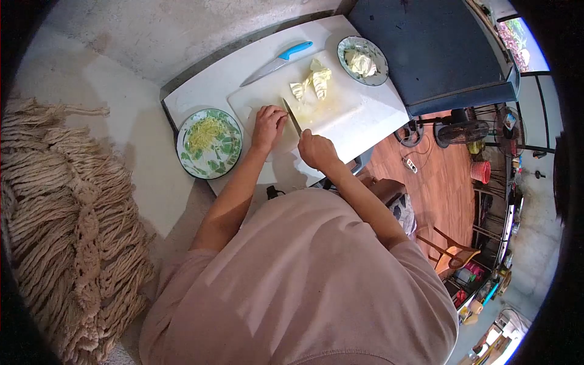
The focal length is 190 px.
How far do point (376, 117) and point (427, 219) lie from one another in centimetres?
185.7

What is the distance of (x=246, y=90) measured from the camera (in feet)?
1.785

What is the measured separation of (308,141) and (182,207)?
36.8 cm

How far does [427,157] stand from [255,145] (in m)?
1.902

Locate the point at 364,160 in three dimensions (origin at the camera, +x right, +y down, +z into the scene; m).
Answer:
(0.298, -0.070, 0.634)

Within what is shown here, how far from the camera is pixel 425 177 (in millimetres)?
1537

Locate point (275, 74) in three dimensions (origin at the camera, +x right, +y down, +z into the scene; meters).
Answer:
(-0.023, -0.340, 0.540)

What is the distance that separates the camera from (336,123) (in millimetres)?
583

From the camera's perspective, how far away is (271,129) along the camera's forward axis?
0.499 meters

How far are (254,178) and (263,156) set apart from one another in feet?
0.222

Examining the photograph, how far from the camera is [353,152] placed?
61.6 cm

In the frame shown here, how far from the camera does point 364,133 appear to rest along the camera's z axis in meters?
0.605

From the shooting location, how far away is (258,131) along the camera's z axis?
506 mm

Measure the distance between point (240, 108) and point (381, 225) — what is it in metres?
0.516

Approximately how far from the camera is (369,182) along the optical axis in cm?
148.4

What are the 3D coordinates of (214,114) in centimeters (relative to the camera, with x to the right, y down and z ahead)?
(-20.8, -19.6, 51.9)

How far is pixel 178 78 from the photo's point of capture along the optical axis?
1.931 ft

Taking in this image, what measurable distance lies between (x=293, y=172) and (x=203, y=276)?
1.441 ft
